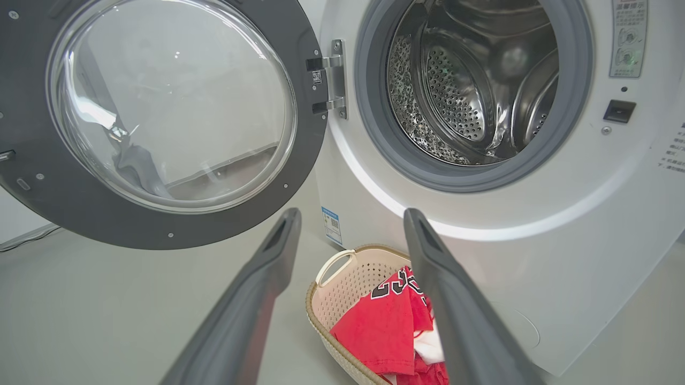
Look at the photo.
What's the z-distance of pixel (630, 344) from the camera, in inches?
19.2 inches.
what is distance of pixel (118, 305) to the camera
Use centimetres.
65.4 centimetres.
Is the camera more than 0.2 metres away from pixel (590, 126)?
Yes.
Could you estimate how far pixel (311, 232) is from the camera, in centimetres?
85.5 centimetres.
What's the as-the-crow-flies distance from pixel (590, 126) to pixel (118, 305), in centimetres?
99.2 centimetres.
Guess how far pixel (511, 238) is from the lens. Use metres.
0.379 metres.
